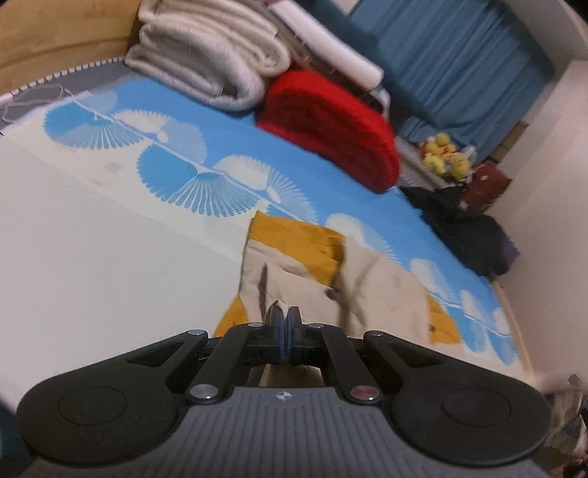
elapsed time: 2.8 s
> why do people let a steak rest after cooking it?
resting helps the meat hold on to its juices when you cut it.
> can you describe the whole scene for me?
a black two-fingered gripper is reaching over a piece of clothing in beige and mustard. it's lying on a sheet with blue and white fan shapes, and folded blankets, a red bundle and some yellow fuzzy things sit along the far side. there's a blue curtain at the back and a pale wall on the right.
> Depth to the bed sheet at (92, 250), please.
12.0 inches.
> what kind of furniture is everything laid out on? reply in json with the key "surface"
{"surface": "bed"}
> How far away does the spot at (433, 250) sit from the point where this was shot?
37.9 inches.
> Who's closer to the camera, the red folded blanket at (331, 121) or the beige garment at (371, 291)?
The beige garment.
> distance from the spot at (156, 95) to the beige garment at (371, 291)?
31.8 inches.
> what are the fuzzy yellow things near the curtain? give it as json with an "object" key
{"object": "what look like yellow stuffed toys"}
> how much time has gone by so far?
2.8 seconds have gone by.
